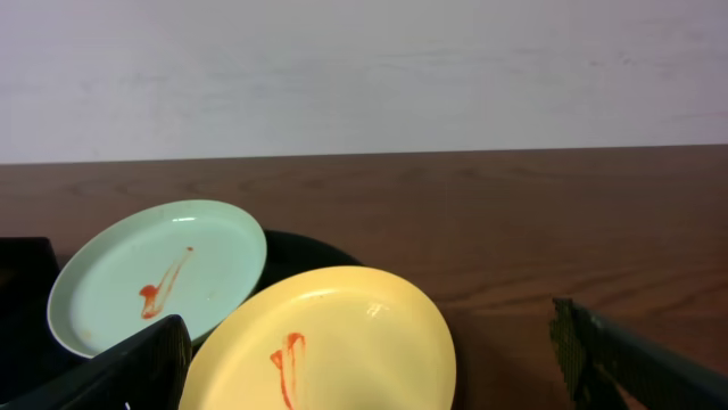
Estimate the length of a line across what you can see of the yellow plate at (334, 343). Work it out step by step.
Actual span: about 17.4 cm
Edges: (209, 338), (451, 338)
Apparent span = 451 - 209 = 242 px
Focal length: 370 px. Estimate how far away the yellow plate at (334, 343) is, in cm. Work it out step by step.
Distance from the camera = focal length * actual span / apparent span = 370 * 17.4 / 242 = 26.6 cm
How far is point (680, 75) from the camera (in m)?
0.532
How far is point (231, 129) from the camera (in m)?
0.595
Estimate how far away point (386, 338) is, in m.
0.268
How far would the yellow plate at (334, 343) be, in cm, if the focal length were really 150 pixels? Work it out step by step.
Distance from the camera = focal length * actual span / apparent span = 150 * 17.4 / 242 = 10.8 cm
